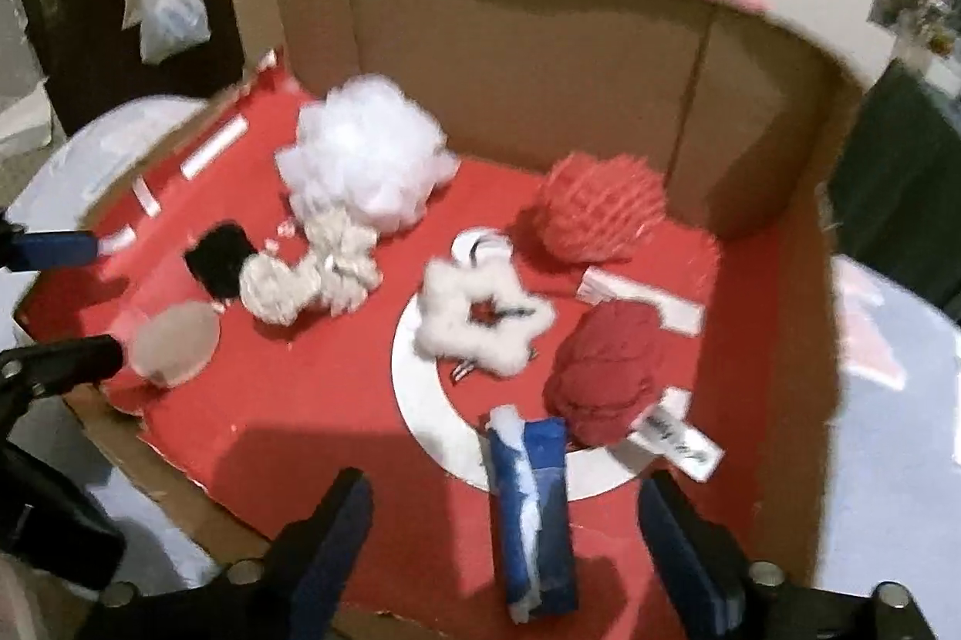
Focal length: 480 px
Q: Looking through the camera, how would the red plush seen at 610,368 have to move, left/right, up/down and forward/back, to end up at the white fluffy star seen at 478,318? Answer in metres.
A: Left: 0.051 metres, up: 0.022 metres, forward: 0.041 metres
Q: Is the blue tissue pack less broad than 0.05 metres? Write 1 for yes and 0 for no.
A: 1
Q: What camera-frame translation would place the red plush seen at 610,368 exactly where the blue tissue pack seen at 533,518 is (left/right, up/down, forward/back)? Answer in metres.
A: Left: 0.030 metres, down: 0.051 metres, back: 0.019 metres
